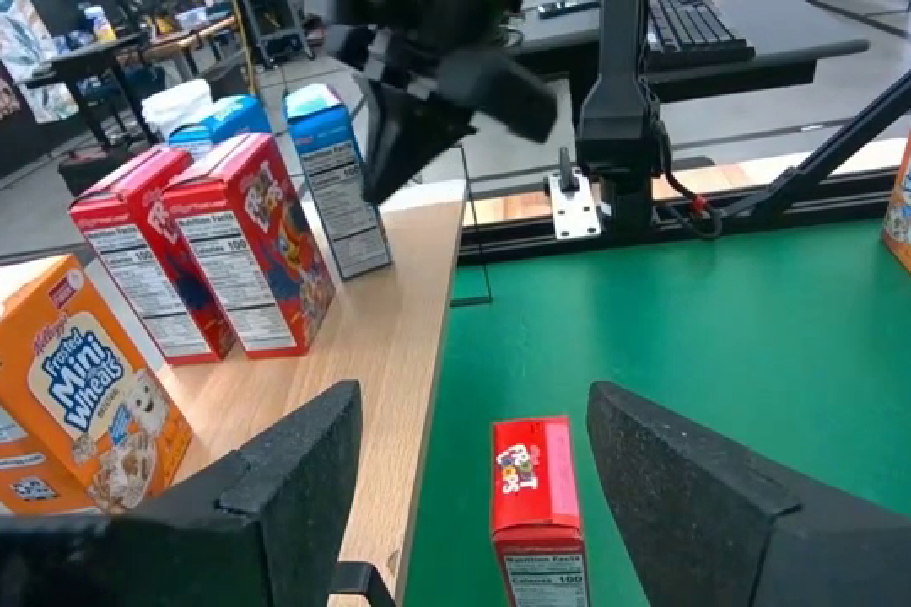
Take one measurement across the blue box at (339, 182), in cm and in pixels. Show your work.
Physical span ≈ 14.1 cm
Edge pixels: (307, 86), (369, 270)
Apparent span = sqrt((369 - 307)^2 + (270 - 86)^2) = 194 px
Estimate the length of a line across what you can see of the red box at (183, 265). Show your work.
Physical span ≈ 12.7 cm
Edge pixels: (118, 168), (234, 342)
Apparent span = sqrt((234 - 118)^2 + (342 - 168)^2) = 209 px
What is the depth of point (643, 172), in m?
0.57
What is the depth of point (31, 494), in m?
0.23
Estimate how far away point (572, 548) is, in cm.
24.7
